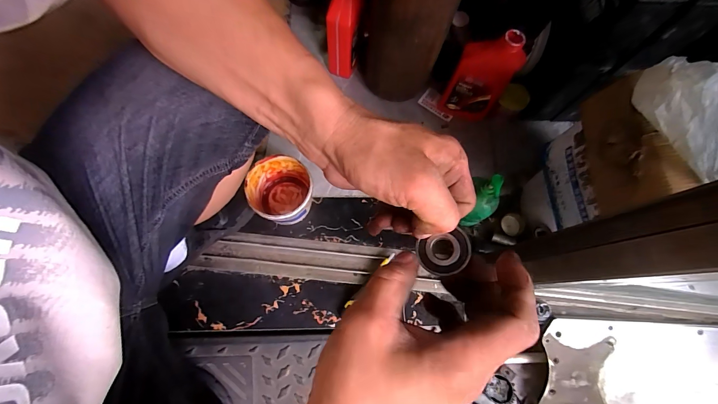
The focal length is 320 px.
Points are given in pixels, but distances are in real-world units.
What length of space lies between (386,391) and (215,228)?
50.9 centimetres

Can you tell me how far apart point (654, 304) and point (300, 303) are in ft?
2.226

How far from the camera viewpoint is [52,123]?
1.065 feet

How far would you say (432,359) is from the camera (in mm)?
178

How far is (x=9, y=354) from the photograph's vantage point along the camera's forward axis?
0.696 feet

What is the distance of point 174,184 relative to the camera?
0.331m

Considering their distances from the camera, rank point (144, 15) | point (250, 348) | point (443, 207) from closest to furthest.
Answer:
point (443, 207), point (144, 15), point (250, 348)

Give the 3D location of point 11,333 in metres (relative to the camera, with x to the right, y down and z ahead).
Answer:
(-0.239, 0.091, 0.221)

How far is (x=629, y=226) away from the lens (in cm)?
27.6

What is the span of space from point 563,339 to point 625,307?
0.147 meters

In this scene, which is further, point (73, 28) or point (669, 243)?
point (73, 28)

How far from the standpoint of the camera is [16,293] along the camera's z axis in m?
0.237

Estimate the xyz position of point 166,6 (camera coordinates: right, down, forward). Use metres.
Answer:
(-0.129, -0.131, 0.215)

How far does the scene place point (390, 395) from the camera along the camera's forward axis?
174 mm

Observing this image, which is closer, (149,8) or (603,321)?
(149,8)

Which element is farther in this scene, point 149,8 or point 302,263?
point 302,263

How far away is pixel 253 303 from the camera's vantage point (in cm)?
62.4

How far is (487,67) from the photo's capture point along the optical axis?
602 millimetres

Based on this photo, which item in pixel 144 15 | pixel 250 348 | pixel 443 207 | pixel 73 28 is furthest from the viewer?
pixel 73 28

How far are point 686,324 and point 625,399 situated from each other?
194 millimetres

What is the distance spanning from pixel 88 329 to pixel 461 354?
1.023 feet

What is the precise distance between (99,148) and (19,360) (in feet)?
0.601

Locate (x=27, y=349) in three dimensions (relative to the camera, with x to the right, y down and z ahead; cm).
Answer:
(-23.3, 10.4, 22.6)
